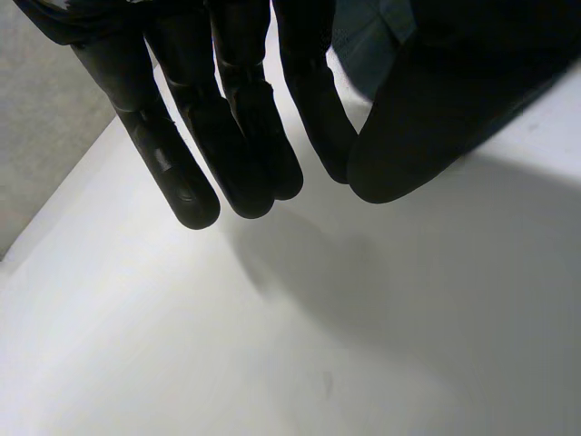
### Quick one: depth of point <43, 97>?
roughly 19.9 inches

### Guess how far point <93, 152> is from the lens.
roughly 20.8 inches

### I want to know how far point <30, 145> is from the camera.
roughly 20.5 inches

### From the camera, how far is point <113, 136>?
roughly 19.7 inches

### What's the distance to point <39, 54> from the camera position?
roughly 19.1 inches

